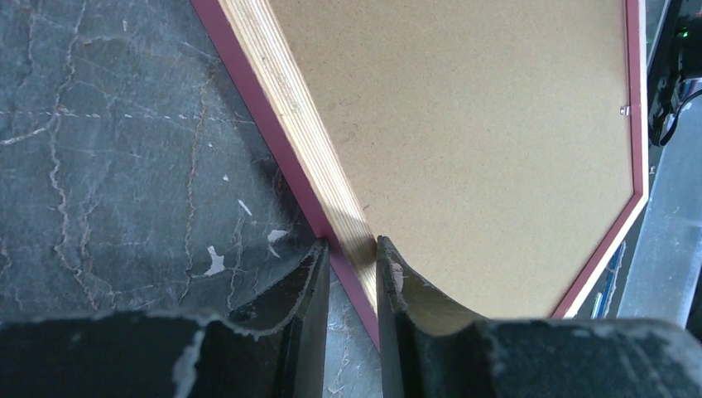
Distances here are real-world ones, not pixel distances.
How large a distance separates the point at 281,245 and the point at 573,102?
0.245 m

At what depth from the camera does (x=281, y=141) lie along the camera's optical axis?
122mm

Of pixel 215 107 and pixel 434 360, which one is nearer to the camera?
pixel 434 360

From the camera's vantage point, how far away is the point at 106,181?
0.106 m

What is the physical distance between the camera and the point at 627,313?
1.451 feet

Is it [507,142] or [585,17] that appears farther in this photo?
[585,17]

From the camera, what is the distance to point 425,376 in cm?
5.4

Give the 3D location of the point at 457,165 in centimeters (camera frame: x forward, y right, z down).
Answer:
(19.6, 5.5, -1.9)

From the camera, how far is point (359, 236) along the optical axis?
143mm

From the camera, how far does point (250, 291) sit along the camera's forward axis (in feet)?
0.458

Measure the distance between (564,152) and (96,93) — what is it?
28.5 cm

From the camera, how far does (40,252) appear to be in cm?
9.9

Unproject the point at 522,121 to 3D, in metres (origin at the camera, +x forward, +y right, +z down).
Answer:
(0.229, 0.107, -0.051)

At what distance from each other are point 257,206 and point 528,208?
19.2cm

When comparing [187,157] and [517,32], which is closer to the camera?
[187,157]

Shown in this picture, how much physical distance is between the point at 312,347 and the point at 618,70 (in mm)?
358

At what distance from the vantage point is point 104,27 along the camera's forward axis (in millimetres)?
101

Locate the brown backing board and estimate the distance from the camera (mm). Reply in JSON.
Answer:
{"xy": [497, 150], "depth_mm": 216}
